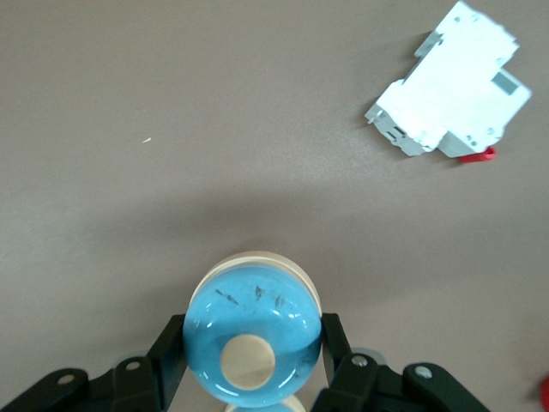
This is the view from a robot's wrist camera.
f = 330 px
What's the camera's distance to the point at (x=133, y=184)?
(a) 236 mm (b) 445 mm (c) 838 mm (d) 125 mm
a
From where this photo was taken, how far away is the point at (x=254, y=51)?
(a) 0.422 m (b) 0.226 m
b
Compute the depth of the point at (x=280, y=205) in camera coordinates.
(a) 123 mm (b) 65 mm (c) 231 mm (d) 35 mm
c
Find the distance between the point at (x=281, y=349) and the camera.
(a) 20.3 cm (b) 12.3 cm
b
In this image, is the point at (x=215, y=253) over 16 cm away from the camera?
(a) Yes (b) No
a
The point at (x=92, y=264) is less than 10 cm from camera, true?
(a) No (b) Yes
a
